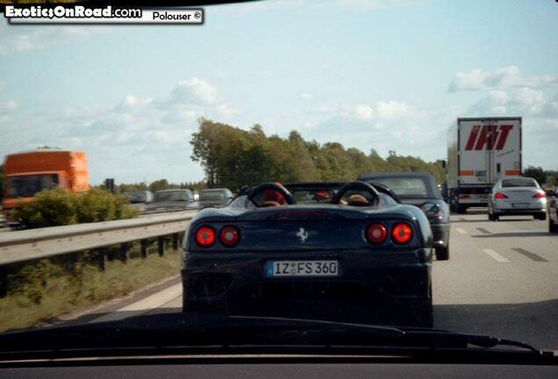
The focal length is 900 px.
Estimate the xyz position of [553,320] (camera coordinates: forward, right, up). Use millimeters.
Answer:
(7621, 2310, -1105)

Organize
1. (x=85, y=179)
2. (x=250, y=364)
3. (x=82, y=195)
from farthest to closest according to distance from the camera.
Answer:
(x=85, y=179) → (x=82, y=195) → (x=250, y=364)

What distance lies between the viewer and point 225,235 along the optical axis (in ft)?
21.0

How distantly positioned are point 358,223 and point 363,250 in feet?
0.68

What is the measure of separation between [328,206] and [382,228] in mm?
475

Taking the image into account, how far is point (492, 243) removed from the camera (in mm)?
17703

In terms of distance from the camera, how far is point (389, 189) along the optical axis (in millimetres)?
8016

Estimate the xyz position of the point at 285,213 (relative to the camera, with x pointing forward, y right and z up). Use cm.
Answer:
(638, 5, -17)

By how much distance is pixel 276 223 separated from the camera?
6352 mm

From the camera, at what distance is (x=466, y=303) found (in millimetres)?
8836

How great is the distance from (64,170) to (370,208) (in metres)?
23.0

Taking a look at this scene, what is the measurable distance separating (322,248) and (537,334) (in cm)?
193

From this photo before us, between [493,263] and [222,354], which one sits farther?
[493,263]

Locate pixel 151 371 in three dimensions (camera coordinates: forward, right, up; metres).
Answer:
(3.42, -0.48, -0.69)

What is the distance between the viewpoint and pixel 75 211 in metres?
14.7

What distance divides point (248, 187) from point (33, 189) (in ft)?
67.5

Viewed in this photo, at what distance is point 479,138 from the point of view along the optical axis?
36062 mm

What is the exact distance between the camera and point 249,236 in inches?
249

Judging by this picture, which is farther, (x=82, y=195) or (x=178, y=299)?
(x=82, y=195)

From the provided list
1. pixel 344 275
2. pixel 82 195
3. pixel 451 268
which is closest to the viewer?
pixel 344 275

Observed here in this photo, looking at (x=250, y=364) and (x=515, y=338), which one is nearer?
(x=250, y=364)

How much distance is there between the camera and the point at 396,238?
20.6ft

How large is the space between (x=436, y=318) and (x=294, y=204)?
173cm
